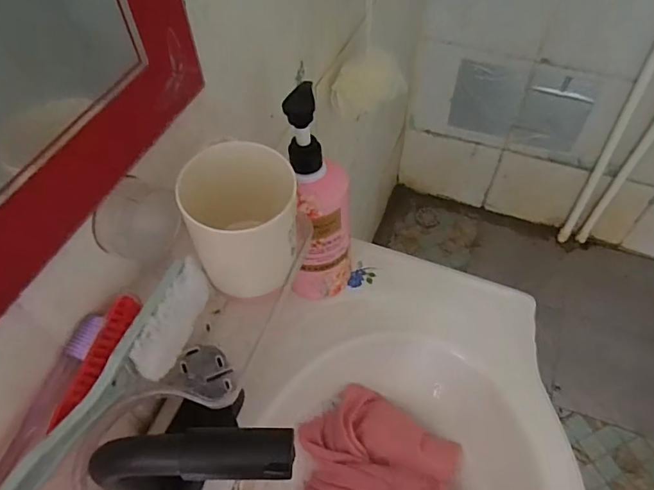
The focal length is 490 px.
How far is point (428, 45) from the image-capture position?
127.0cm

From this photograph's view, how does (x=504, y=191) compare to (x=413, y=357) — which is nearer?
(x=413, y=357)

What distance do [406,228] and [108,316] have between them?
1312 mm

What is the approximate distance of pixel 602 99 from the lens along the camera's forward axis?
3.904ft

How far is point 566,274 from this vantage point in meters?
1.508

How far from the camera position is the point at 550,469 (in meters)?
0.457

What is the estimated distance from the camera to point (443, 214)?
5.235 ft

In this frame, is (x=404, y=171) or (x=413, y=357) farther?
(x=404, y=171)

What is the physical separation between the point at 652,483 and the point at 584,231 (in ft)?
2.339

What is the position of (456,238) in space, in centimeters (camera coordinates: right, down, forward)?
(41.8, -2.0, 156.1)

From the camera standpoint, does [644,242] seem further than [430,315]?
Yes

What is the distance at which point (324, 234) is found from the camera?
1.613 feet

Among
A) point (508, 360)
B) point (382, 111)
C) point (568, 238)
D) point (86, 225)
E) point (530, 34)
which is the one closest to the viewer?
point (86, 225)

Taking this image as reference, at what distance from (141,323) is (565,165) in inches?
53.21

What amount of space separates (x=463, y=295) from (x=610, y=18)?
0.889m

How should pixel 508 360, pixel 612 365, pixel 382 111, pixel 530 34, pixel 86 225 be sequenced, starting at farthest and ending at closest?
1. pixel 612 365
2. pixel 530 34
3. pixel 382 111
4. pixel 508 360
5. pixel 86 225

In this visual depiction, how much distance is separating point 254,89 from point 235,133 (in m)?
0.055

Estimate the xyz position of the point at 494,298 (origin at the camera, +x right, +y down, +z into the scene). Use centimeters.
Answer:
(18.9, 6.0, 54.2)

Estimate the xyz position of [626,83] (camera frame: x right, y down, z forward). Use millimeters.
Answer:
(715, -386, 1135)

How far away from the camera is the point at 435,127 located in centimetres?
145.2

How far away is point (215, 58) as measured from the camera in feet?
1.423

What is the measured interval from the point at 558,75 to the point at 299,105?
3.403ft

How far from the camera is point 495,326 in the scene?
0.529 meters
